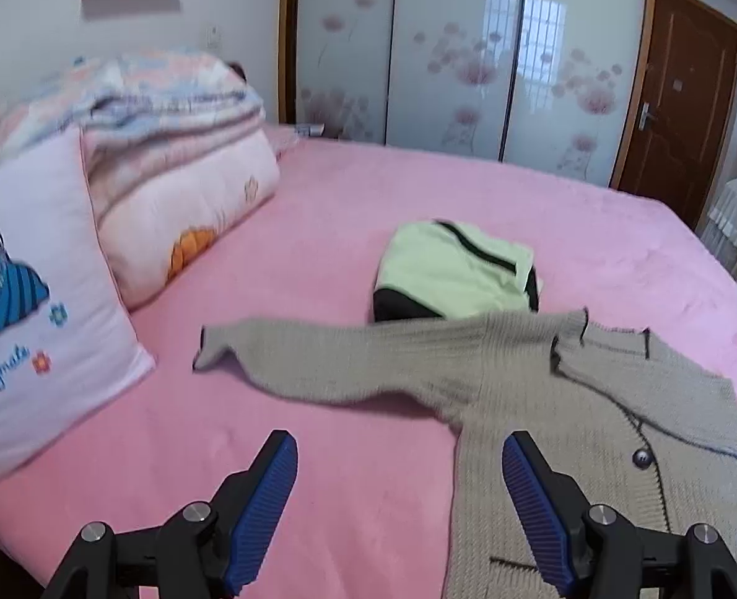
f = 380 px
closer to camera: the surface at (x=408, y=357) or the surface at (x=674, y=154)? the surface at (x=408, y=357)
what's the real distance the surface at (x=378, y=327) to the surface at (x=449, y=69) 74.9 inches
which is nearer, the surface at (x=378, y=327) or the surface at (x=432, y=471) the surface at (x=432, y=471)
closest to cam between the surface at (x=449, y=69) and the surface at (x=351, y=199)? the surface at (x=351, y=199)
